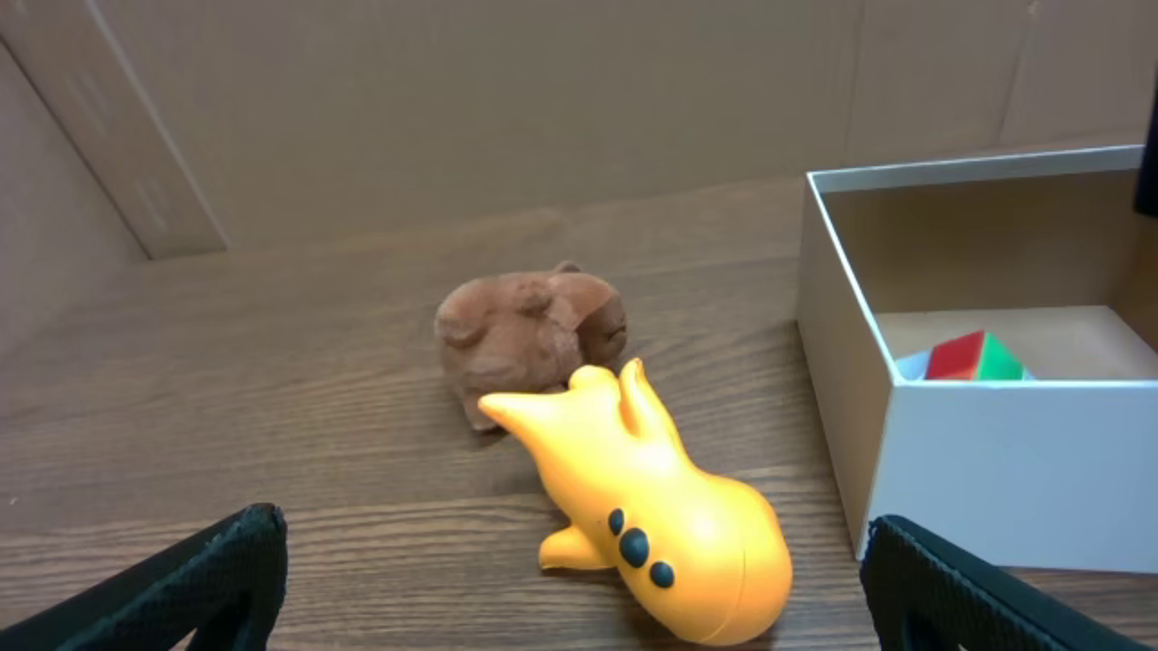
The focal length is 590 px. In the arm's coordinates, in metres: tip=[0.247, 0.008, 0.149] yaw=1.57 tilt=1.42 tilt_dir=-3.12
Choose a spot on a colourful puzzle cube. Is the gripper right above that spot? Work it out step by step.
Colourful puzzle cube: at (970, 358)
Going straight down, the gripper lands: below the image
Offset right in the image ≈ 0.155 m
Offset up in the image ≈ 0.138 m
Image right, in the arm's axes = (cos(yaw), sin(yaw)) = (cos(1.57), sin(1.57)) = (0.001, 1.000)
Image up, in the arm's axes = (-sin(yaw), cos(yaw)) = (-1.000, 0.001)
Move = offset right × image right + offset up × image up = 0.155 × (0.001, 1.000) + 0.138 × (-1.000, 0.001) = (-0.138, 0.155) m
Target = tip + move = (0.247, 0.008) + (-0.138, 0.155) = (0.109, 0.163) m
Distance to move = √((-0.138)² + 0.155²) = 0.208 m
Lined up (within 0.02 m)? 0.208 ≥ 0.02, so no
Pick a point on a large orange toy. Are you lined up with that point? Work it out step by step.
Large orange toy: at (677, 525)
Going straight down, the gripper lands: below the image
Offset right in the image ≈ 0.021 m
Offset up in the image ≈ 0.069 m
Image right, in the arm's axes = (cos(yaw), sin(yaw)) = (cos(1.57), sin(1.57)) = (0.001, 1.000)
Image up, in the arm's axes = (-sin(yaw), cos(yaw)) = (-1.000, 0.001)
Move = offset right × image right + offset up × image up = 0.021 × (0.001, 1.000) + 0.069 × (-1.000, 0.001) = (-0.069, 0.021) m
Target = tip + move = (0.247, 0.008) + (-0.069, 0.021) = (0.178, 0.029) m
Distance to move = √((-0.069)² + 0.021²) = 0.072 m
Lined up (within 0.02 m)? 0.072 ≥ 0.02, so no
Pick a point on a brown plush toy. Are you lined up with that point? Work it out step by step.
Brown plush toy: at (532, 324)
Going straight down, the gripper lands: below the image
Offset right in the image ≈ -0.041 m
Offset up in the image ≈ 0.210 m
Image right, in the arm's axes = (cos(yaw), sin(yaw)) = (cos(1.57), sin(1.57)) = (0.001, 1.000)
Image up, in the arm's axes = (-sin(yaw), cos(yaw)) = (-1.000, 0.001)
Move = offset right × image right + offset up × image up = -0.041 × (0.001, 1.000) + 0.210 × (-1.000, 0.001) = (-0.210, -0.041) m
Target = tip + move = (0.247, 0.008) + (-0.210, -0.041) = (0.037, -0.033) m
Distance to move = √((-0.210)² + (-0.041)²) = 0.214 m
Lined up (within 0.02 m)? 0.214 ≥ 0.02, so no
